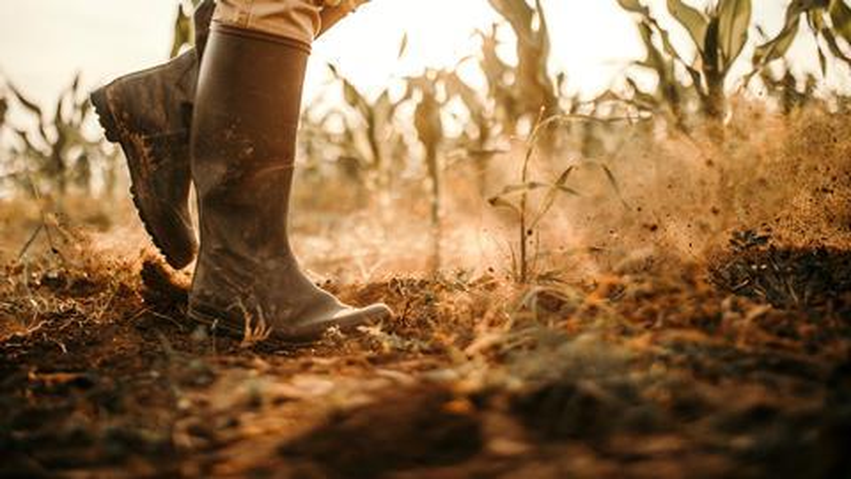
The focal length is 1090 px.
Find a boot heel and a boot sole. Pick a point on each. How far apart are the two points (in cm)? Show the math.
Boot heel: pixel (105, 114), depth: about 164.4 cm
Boot sole: pixel (277, 336), depth: about 153.1 cm
Gap across the image: about 42.6 cm
Depth gap = 164.4 - 153.1 = 11.3 cm
Total distance = sqrt(gap across the image^2 + depth gap^2) = sqrt(42.6^2 + 11.3^2) = 44.1 cm
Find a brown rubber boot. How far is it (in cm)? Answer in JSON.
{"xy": [254, 194], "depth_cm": 152.9}
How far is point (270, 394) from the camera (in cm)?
115.9
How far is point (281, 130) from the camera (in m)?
1.53
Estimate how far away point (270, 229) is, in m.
1.55
